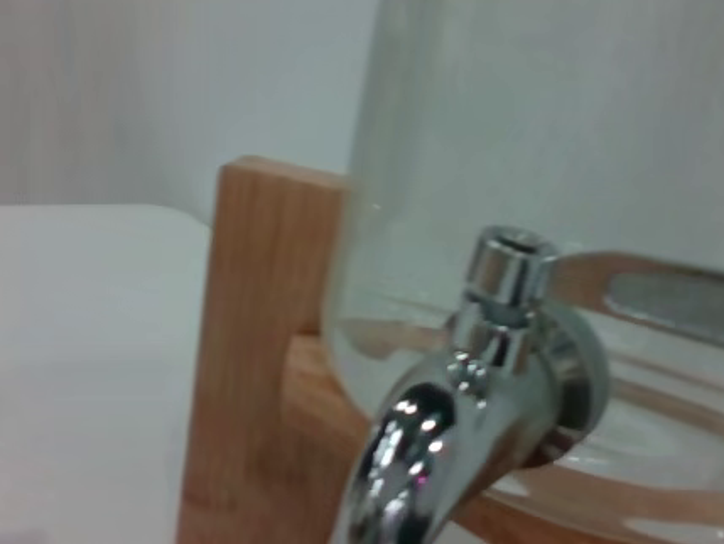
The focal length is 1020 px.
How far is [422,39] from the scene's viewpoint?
0.21 meters

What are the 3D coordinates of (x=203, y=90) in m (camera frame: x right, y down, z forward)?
(-0.102, -0.117, 0.670)

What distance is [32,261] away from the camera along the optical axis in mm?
571

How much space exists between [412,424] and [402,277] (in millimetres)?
57

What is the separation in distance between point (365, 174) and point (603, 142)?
0.07 meters

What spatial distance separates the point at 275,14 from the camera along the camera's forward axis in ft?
1.97

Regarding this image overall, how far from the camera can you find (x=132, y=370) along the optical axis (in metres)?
0.47

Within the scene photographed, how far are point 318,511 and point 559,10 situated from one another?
0.539 ft

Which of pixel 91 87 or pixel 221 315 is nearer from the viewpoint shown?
pixel 221 315

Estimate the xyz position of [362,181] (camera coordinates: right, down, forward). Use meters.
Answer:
(0.000, -0.021, 0.238)

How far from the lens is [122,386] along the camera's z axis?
449 millimetres

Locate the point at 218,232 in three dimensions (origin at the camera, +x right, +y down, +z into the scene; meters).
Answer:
(-0.038, -0.010, 0.273)

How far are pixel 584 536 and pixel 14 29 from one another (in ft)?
2.51

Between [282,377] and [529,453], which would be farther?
[282,377]

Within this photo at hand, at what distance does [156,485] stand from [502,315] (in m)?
0.24

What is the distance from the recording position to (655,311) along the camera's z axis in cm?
15.2

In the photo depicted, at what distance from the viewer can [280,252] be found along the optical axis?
27.0 centimetres

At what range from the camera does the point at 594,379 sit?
0.19 metres

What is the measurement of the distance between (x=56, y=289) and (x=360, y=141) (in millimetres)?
343

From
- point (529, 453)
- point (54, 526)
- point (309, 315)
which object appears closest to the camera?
point (529, 453)

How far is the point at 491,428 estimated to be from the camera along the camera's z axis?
169 millimetres

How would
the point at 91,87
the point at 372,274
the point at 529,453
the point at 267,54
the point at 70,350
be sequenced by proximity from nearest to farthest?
the point at 529,453 < the point at 372,274 < the point at 70,350 < the point at 267,54 < the point at 91,87

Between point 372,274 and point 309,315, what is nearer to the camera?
point 372,274
